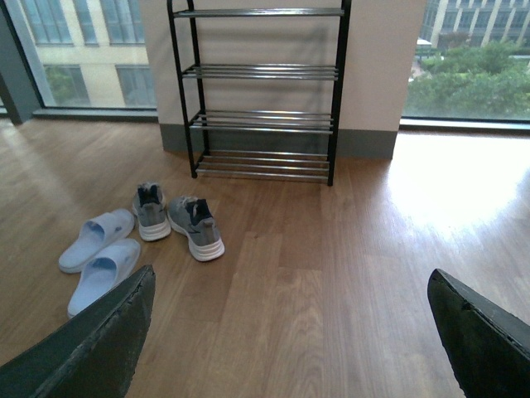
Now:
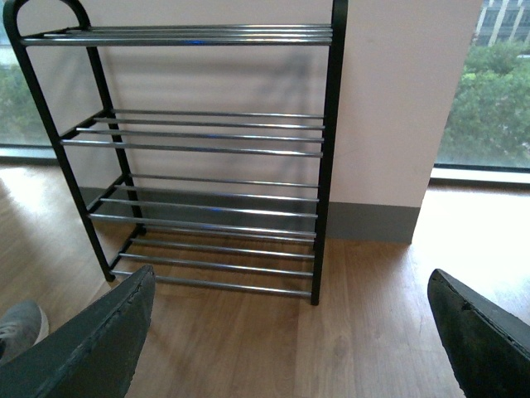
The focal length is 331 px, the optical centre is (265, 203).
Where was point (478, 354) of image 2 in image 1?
on the gripper
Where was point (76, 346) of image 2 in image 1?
on the gripper
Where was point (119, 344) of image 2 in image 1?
on the gripper
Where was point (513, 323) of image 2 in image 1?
on the gripper
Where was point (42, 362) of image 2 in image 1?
on the gripper
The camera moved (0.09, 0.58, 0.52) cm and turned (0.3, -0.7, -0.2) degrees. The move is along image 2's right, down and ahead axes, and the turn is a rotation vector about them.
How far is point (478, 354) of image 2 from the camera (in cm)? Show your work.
In image 1: it moves with the camera, so can't triangulate
Depth ≈ 7.8 cm
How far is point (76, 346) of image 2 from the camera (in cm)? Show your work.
In image 1: it moves with the camera, so can't triangulate
Depth ≈ 6.5 cm
